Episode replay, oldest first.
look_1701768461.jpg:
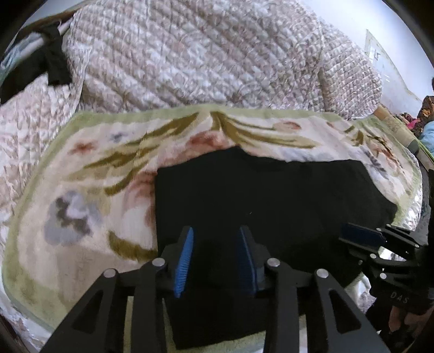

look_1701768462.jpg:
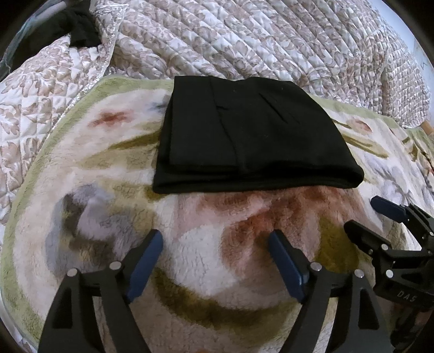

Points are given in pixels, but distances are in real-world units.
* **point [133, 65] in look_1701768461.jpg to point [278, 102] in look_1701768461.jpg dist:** 0.473 m
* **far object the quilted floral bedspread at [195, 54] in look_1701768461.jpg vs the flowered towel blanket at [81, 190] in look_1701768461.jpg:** the quilted floral bedspread
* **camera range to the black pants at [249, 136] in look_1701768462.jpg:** 0.140 m
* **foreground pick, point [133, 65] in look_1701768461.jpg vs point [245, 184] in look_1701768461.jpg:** point [245, 184] in look_1701768461.jpg
